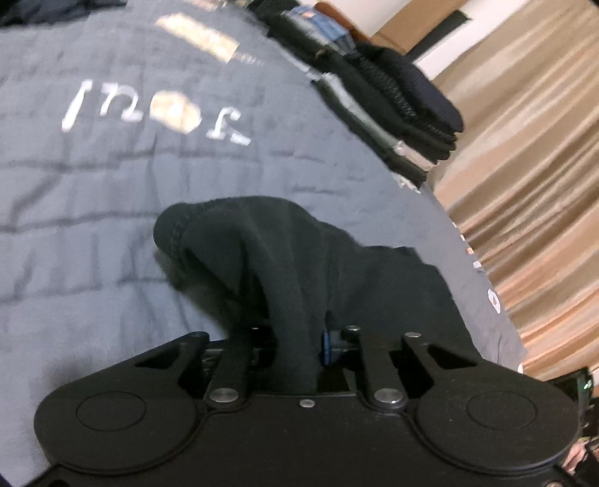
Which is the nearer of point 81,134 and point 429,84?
point 81,134

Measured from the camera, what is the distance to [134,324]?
0.11 metres

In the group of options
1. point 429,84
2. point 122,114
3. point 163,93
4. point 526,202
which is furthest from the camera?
point 526,202

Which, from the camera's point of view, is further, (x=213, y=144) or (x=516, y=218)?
(x=516, y=218)

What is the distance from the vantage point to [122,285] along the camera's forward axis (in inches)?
4.73

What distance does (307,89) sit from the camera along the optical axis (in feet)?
2.05

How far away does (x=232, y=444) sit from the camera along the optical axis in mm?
45

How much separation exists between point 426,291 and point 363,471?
21.3 cm

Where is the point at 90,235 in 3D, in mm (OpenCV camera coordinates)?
(-119, -7, 119)

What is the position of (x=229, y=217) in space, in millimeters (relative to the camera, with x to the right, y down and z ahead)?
(-35, -14, 122)

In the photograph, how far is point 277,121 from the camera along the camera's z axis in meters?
0.37

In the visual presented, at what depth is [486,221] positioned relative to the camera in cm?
123.4

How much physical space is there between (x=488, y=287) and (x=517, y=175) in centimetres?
85.1

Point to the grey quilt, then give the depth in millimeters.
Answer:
(112, 210), 137 millimeters

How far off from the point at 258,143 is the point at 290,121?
12.8 centimetres

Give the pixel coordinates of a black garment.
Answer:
[285, 255]

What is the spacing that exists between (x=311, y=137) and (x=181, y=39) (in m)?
0.32

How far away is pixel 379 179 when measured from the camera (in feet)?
1.59

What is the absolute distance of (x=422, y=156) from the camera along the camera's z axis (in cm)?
64.8
